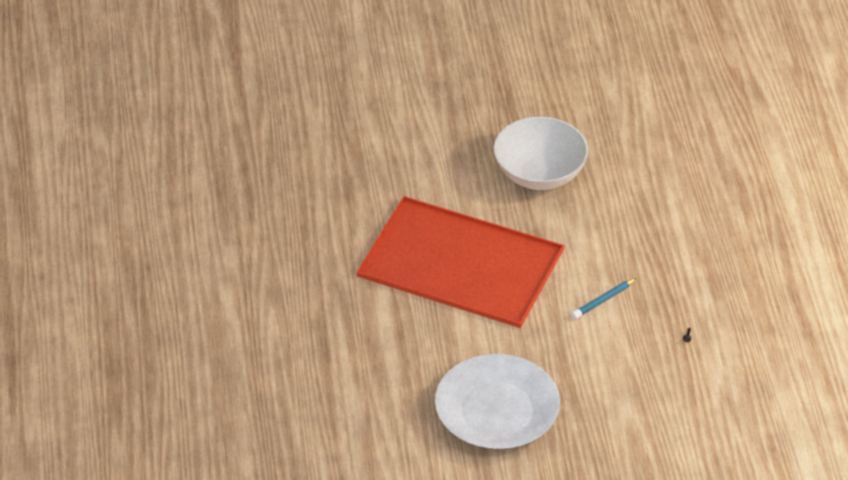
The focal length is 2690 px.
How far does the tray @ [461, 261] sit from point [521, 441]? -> 43cm
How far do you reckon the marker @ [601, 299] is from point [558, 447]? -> 33cm
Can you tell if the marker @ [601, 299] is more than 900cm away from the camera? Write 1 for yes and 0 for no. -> 0
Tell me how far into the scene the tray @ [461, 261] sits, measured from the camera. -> 461cm
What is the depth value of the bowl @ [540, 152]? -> 479cm
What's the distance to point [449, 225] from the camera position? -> 467cm
